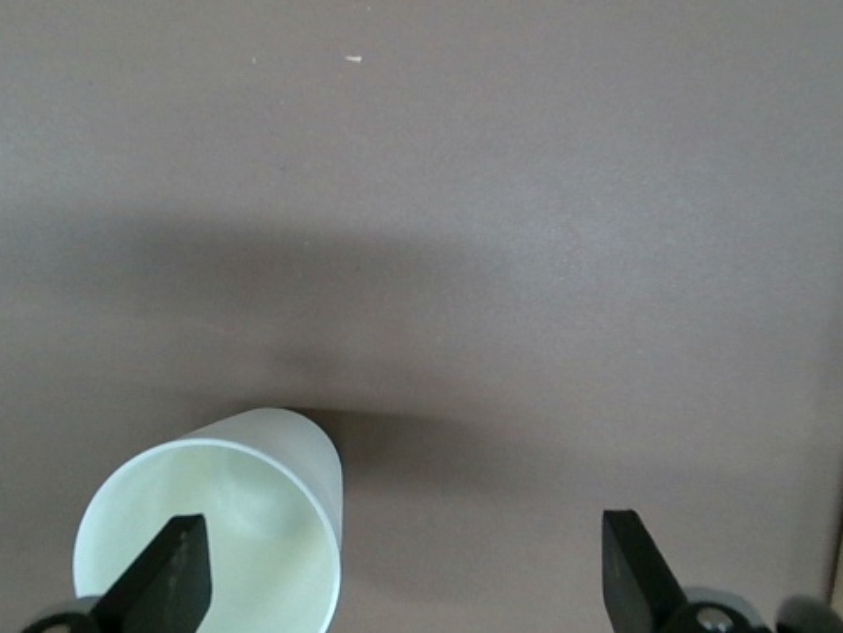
The lateral shift required before the jaws line up with the white cup near <274, 582> is 5 cm to the left.
